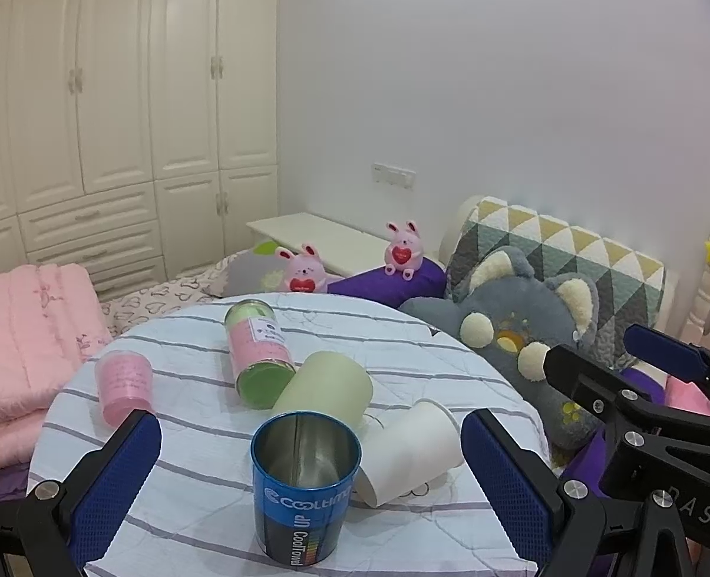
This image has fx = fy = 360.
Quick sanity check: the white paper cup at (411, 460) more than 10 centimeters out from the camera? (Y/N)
Y.

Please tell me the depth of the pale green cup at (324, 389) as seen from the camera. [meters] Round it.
It's roughly 0.30 meters from the lens.

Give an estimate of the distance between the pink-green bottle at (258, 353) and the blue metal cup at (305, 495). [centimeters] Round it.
Roughly 20 centimeters.

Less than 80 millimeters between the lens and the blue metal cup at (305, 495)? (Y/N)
N.

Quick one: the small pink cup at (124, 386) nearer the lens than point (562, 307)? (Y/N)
Y.

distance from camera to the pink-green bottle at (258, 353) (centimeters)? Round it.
The pink-green bottle at (258, 353) sits about 35 centimeters away.

